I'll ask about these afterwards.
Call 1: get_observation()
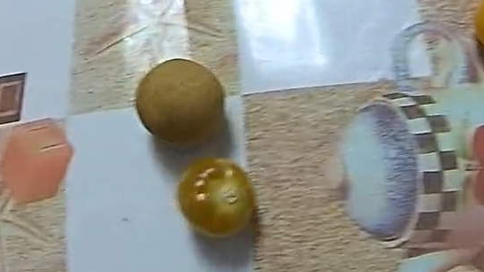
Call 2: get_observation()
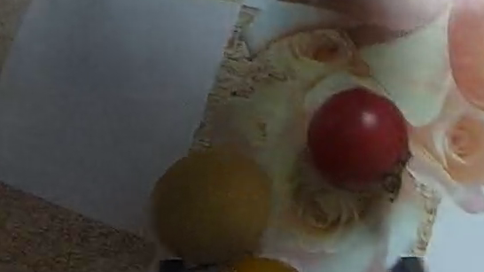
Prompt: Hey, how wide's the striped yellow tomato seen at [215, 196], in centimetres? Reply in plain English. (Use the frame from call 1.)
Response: About 2.2 cm, judging by the image.

